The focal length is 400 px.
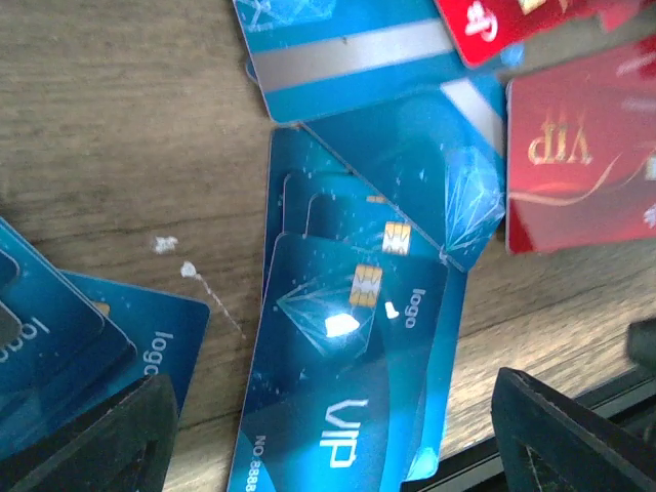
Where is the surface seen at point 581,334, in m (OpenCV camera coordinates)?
(0.096, 0.033, 0.153)

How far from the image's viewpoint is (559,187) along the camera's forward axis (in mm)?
133

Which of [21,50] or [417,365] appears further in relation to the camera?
[417,365]

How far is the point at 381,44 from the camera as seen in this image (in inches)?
4.17

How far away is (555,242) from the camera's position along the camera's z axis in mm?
136

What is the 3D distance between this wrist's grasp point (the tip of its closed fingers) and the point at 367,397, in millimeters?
25

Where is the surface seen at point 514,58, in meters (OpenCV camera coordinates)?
(0.056, -0.059, 0.123)

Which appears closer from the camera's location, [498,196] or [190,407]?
[190,407]

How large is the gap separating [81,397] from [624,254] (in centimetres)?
18.7

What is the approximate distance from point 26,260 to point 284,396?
2.68 inches

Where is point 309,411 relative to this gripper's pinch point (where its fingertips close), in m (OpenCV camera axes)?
(-0.007, 0.010, 0.016)

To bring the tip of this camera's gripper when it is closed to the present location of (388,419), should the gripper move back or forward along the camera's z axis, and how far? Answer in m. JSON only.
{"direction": "forward", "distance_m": 0.026}

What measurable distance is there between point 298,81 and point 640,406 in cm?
19.2

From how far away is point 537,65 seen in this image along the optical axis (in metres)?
0.128

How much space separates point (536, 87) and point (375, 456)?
0.124 meters

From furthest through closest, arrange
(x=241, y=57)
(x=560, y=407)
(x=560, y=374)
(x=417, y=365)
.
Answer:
(x=560, y=374)
(x=417, y=365)
(x=241, y=57)
(x=560, y=407)

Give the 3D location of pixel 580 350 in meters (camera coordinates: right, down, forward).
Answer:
(0.096, 0.039, 0.154)

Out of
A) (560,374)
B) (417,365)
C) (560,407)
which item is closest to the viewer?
(560,407)

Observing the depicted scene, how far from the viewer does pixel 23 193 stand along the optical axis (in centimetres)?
8.5

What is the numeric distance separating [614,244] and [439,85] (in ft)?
0.322

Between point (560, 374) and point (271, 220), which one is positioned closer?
point (271, 220)

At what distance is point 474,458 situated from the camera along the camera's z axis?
14.3 centimetres

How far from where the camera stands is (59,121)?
8.6cm

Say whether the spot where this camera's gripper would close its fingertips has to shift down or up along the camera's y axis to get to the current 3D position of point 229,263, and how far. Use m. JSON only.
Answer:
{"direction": "up", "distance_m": 0.031}

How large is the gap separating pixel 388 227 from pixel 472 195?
30 mm

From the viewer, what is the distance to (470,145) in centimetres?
12.0

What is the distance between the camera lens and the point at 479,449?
143mm
